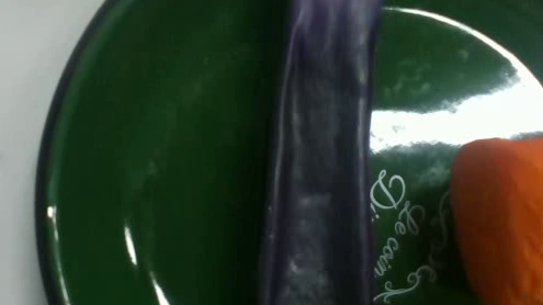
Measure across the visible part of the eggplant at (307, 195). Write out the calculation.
Actual size ≈ 2.7 cm
Edges: (267, 194), (367, 197)
Size in pixels = √((367 − 267)² + (197 − 194)²) = 100 px
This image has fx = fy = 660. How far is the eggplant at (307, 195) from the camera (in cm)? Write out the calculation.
Distance = focal length × actual size ÷ size in pixels = 660 × 2.7 ÷ 100 = 17.8 cm
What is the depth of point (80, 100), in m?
0.207
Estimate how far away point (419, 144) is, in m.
0.227
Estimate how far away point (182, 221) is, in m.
0.223
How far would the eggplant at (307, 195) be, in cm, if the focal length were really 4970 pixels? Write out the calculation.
Distance = focal length × actual size ÷ size in pixels = 4970 × 2.7 ÷ 100 = 134.2 cm
